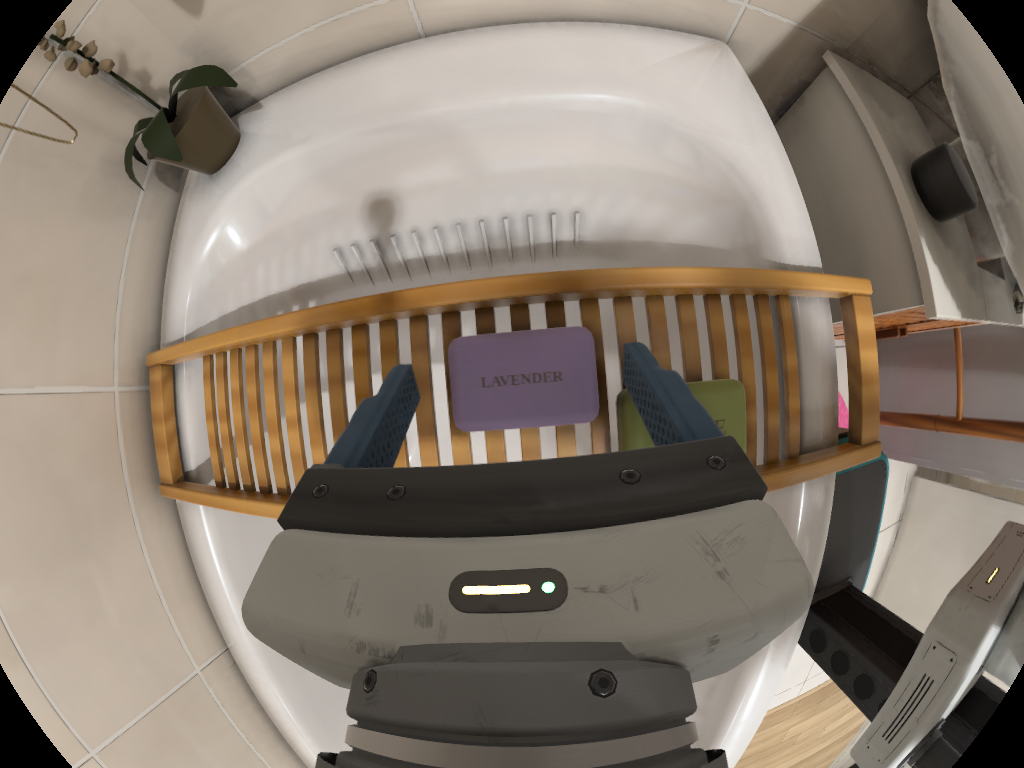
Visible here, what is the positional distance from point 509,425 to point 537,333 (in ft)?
0.170

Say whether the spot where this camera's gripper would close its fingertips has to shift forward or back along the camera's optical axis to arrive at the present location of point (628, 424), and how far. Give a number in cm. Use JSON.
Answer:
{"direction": "forward", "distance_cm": 2.0}

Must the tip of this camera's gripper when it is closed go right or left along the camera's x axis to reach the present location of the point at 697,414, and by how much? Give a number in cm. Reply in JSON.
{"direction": "right", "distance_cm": 5.7}

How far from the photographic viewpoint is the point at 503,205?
1.022 feet

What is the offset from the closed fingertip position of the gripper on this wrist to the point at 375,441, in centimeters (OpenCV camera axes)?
(-5.0, 2.6, -4.9)

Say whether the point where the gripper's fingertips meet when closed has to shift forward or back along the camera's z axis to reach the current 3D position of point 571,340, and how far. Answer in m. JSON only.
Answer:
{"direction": "forward", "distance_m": 0.020}

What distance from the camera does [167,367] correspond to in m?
0.234

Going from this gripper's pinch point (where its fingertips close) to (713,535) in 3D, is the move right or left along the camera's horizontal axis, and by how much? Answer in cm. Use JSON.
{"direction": "right", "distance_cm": 3.3}

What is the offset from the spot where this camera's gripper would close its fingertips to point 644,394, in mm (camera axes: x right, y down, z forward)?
(48, 10, -35)

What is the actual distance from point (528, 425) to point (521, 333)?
1.96 inches

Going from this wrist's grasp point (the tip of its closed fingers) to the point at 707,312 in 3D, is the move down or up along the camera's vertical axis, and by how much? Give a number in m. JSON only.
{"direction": "up", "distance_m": 0.041}

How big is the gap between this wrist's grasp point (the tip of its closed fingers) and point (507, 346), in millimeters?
27

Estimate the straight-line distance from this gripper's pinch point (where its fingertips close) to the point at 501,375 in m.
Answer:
0.024

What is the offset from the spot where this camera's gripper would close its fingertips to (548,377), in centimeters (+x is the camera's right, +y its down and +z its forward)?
(1.6, 0.3, 2.1)

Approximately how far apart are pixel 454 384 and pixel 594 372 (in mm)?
76

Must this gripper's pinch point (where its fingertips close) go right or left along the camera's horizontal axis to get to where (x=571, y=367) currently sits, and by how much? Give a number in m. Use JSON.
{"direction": "right", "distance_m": 0.028}

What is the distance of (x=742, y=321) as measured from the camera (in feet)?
0.661

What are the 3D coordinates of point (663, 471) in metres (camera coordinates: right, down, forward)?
(0.032, 0.019, 0.069)

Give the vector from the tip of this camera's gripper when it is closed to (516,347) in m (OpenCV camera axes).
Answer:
(-0.001, -0.013, 0.022)

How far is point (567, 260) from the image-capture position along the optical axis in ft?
1.201
